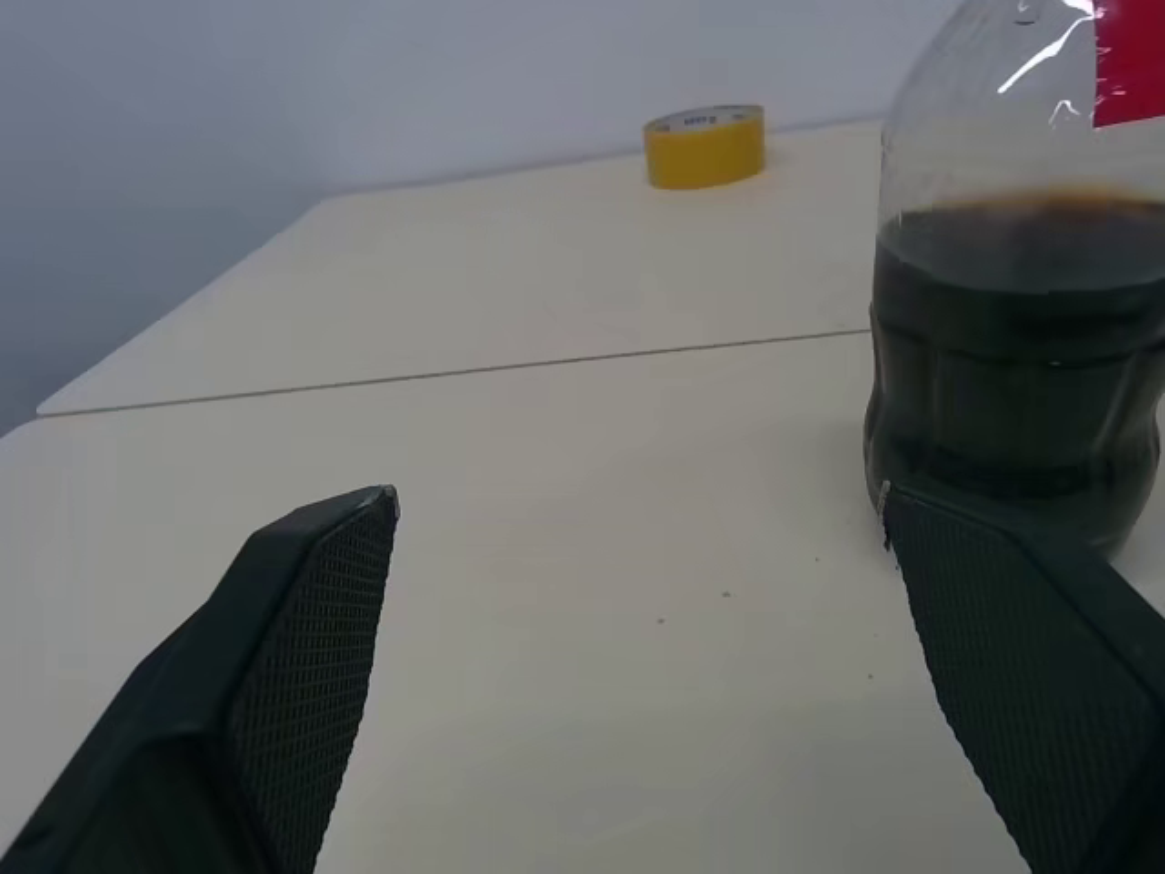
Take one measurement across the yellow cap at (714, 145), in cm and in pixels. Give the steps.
Actual span ≈ 8.1 cm
Edges: (647, 155), (763, 139)
Span in pixels = sqrt((763 - 647)^2 + (155 - 139)^2) = 117 px
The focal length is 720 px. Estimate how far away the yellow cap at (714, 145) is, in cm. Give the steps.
Distance = focal length * actual span / span in pixels = 720 * 8.1 / 117 = 49.8 cm
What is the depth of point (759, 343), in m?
0.289
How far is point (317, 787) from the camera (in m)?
0.072
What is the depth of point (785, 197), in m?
0.451
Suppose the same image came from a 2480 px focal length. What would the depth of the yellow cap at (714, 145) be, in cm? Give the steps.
Distance = focal length * actual span / span in pixels = 2480 * 8.1 / 117 = 171.7 cm
